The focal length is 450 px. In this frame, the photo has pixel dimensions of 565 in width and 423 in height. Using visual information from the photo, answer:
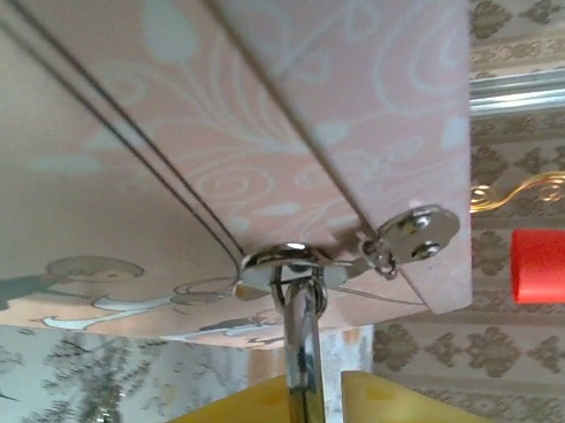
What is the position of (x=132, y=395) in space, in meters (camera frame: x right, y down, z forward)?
(-0.060, 0.074, 0.181)

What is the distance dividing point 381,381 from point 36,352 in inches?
4.53

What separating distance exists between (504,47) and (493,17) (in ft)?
0.22

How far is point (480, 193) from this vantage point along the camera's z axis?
53.8cm

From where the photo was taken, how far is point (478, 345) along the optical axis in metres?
0.60

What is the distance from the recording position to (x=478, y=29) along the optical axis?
60.5cm

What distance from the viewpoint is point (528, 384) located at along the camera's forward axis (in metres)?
0.55

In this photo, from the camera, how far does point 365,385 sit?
0.265ft

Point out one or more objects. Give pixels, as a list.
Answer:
- hasp ring [288,262]

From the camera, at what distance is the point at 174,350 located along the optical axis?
20.8 centimetres

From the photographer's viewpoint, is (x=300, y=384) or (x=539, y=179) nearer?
(x=300, y=384)

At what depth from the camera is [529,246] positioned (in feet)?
1.48

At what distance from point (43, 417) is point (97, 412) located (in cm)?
2.3

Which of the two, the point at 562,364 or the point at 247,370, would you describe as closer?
the point at 247,370

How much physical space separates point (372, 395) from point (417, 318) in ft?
1.99

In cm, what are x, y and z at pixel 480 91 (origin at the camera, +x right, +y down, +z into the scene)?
(31.7, -19.2, 70.1)

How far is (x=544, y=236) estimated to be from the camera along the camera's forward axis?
0.45m

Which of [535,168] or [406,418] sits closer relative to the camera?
[406,418]
